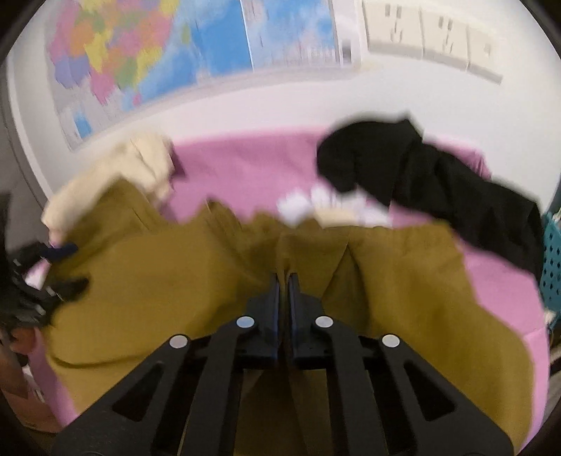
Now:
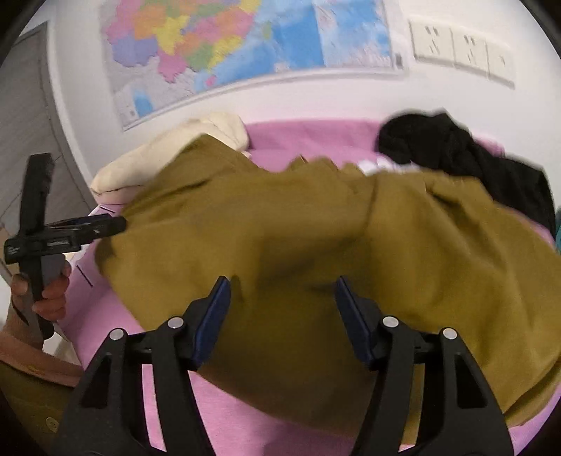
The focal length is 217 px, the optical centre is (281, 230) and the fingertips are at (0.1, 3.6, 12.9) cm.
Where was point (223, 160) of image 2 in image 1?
[131, 213]
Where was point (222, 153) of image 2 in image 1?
[132, 202]
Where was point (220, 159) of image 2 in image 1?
[129, 210]
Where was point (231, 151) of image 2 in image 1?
[140, 199]
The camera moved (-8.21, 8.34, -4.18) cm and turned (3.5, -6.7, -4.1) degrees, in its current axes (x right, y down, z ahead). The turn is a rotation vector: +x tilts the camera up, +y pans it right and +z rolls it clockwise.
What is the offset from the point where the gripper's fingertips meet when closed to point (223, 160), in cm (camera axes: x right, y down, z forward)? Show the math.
In image 1: (131, 213)
Lens distortion: noticeable, but triangulation still works here
Corrected for the turn = (131, 213) rotated by (-3.5, 6.7, 4.1) degrees = (167, 218)
Shift in y = 218 − 160 = 58 px
Pixels from centre = 218 − 230 = -12 px
Depth = (focal length × move down − pixels from centre × move ahead) ÷ shift = (217 × 8.34 − (-12) × (-4.18)) ÷ 58 = (1809.78 − 50.16) ÷ 58 = 1759.62 ÷ 58 = 30.3 cm
Right of the camera ≈ -8.6 cm
Down from the camera ≈ -10.4 cm
From the fingertips = (right, down, depth) − fingertips = (-8.6, -10.4, 30.3) − (0.1, 3.6, 12.9) = (-8.7, -14.0, 17.4) cm
Between the fingers? no
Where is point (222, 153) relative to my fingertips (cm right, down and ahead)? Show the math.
In image 1: (132, 202)
Lens distortion: noticeable, but triangulation still works here
Corrected for the turn = (132, 202) rotated by (-3.5, 6.7, 4.1) degrees = (169, 208)
Shift in y = 208 − 153 = 55 px
Pixels from centre = 208 − 230 = -22 px
Depth = (focal length × move down − pixels from centre × move ahead) ÷ shift = (217 × 8.34 − (-22) × (-4.18)) ÷ 55 = (1809.78 − 91.96) ÷ 55 = 1717.82 ÷ 55 = 31.2 cm
Right of the camera ≈ -9.1 cm
Down from the camera ≈ -11.9 cm
From the fingertips = (right, down, depth) − fingertips = (-9.1, -11.9, 31.2) − (0.1, 3.6, 12.9) = (-9.2, -15.5, 18.3) cm
Between the fingers? no
